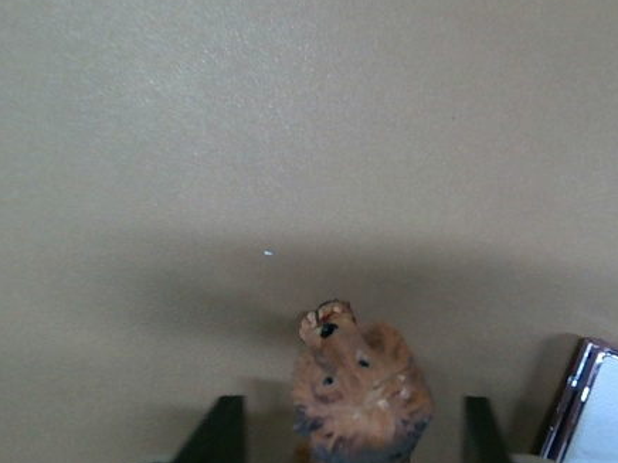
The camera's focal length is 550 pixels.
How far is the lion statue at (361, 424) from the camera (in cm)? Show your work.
Physical size ~ 3.0 cm
Edges: (294, 424), (427, 424)
Size in pixels = 427 - 294 = 133 px
Depth = focal length * physical size / size in pixels = 550 * 3.0 / 133 = 12.4 cm
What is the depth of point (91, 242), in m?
0.17
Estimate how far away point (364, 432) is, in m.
0.12
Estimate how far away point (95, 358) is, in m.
0.17
